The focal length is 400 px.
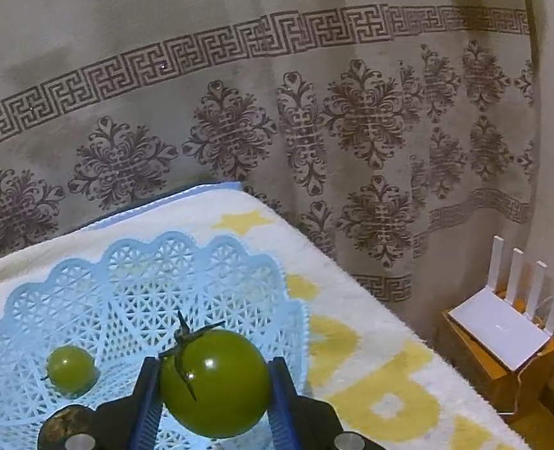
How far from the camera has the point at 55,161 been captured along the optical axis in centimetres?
43.8

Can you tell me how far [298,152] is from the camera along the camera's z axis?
0.46 meters

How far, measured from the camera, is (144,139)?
476 mm

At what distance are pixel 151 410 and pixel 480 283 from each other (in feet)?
3.30

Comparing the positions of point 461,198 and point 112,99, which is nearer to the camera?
point 112,99

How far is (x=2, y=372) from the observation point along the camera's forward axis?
0.19 metres

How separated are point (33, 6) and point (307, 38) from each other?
32.2 cm

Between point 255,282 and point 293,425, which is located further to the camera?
point 255,282

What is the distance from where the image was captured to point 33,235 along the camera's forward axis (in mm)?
452

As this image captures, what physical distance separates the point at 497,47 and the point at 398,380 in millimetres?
721

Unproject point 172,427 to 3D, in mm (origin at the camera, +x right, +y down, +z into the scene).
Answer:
(-51, 102, 176)

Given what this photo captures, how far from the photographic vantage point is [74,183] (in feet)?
1.51

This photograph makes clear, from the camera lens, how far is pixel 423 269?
0.79 m

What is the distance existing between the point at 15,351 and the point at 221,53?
16.56 inches

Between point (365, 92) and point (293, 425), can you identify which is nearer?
point (293, 425)

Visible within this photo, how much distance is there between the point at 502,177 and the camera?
0.76 m

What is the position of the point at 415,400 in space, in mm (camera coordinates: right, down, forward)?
(72, 83, 174)

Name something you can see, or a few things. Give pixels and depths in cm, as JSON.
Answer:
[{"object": "white router", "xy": [509, 326], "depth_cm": 75.9}, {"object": "dark brown fruit", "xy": [66, 423], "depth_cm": 15.4}, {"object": "large green tomato", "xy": [214, 391], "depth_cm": 9.9}, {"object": "small green tomato", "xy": [71, 369], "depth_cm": 19.6}]
